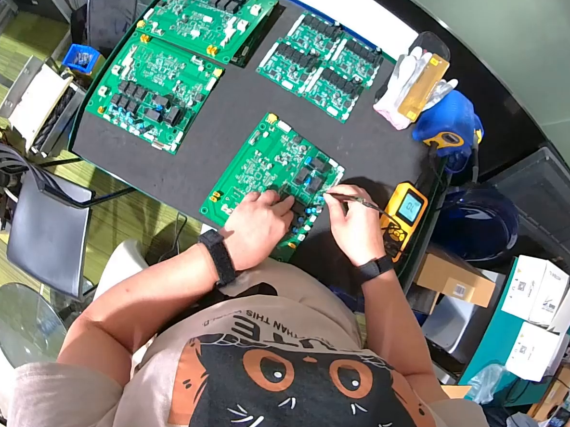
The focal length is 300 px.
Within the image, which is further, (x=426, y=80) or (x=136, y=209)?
(x=136, y=209)

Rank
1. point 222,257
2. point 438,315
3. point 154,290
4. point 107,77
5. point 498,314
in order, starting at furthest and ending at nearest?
point 438,315 > point 498,314 > point 107,77 > point 222,257 > point 154,290

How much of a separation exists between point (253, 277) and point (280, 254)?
5.19 inches

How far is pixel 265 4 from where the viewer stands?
1.435ft

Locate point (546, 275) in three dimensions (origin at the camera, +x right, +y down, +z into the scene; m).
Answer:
(0.801, 0.195, 0.628)

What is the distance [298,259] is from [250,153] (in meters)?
0.199

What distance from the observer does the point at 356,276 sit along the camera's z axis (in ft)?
1.344

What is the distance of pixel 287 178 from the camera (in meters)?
0.496

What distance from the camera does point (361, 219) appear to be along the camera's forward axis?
0.400 metres

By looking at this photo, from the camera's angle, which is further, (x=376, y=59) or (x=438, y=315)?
(x=438, y=315)

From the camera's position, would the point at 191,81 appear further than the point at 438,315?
No

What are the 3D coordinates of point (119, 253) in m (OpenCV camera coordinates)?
(-0.537, 0.131, 0.845)

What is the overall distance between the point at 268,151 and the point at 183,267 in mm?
247

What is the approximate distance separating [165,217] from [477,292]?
4.090ft

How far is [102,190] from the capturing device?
116.8 centimetres

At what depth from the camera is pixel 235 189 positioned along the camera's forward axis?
1.574 ft

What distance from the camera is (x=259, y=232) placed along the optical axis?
38.2cm

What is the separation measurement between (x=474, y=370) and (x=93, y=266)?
64.00 inches

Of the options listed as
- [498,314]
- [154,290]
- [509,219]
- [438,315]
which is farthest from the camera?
[438,315]

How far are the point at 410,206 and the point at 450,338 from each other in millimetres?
837

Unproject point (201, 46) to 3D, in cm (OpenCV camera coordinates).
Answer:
(-14.4, -27.9, 42.3)

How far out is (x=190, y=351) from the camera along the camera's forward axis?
0.198 meters

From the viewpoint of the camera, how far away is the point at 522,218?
2.914 feet
